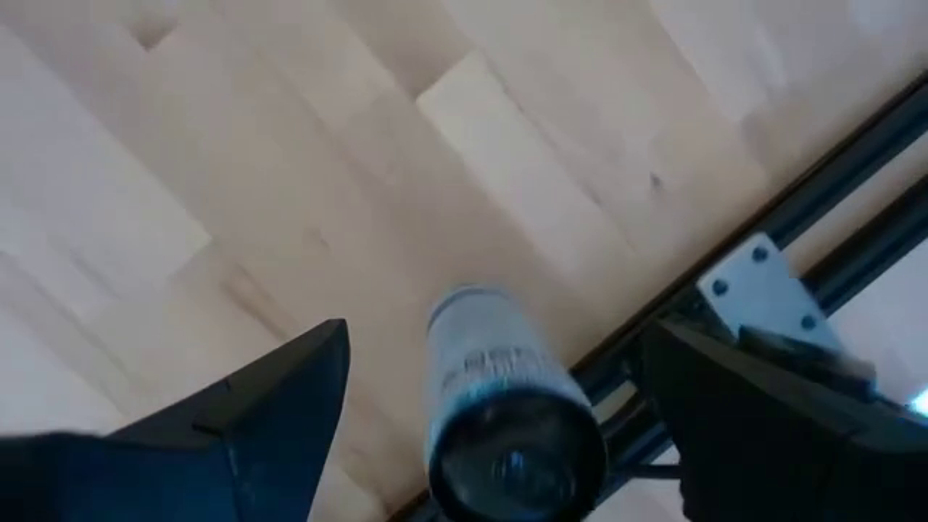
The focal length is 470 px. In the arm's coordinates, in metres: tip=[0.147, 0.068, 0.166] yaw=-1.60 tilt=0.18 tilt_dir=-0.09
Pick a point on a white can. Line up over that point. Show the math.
White can: at (498, 402)
Spot straight below the gripper: (480, 241)
Gap right in the image ≈ 0.000 m
Gap up in the image ≈ -0.028 m
Image right, in the arm's axes = (cos(yaw), sin(yaw)) = (cos(-1.60), sin(-1.60)) = (-0.029, -1.000)
Image up, in the arm's axes = (-sin(yaw), cos(yaw)) = (1.000, -0.029)
Move = gap right × image right + gap up × image up = 0.000 × (-0.029, -1.000) + (-0.028) × (1.000, -0.029) = (-0.028, 0.001) m
Target = tip + move = (0.147, 0.068) + (-0.028, 0.001) = (0.119, 0.069) m
Length of the move = √((-0.028)² + 0.001²) = 0.028 m
Lined up already (within 0.02 m)? 0.028 ≥ 0.02, so no
